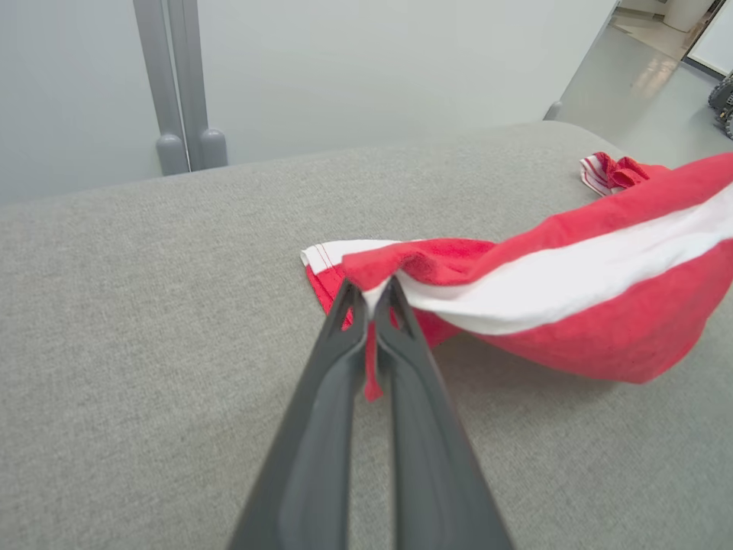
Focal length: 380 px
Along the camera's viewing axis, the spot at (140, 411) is 20cm out.
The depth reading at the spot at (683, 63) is 308cm.
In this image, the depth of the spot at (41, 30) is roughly 40cm.
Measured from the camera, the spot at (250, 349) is 24cm away.
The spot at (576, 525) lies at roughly 22cm from the camera.
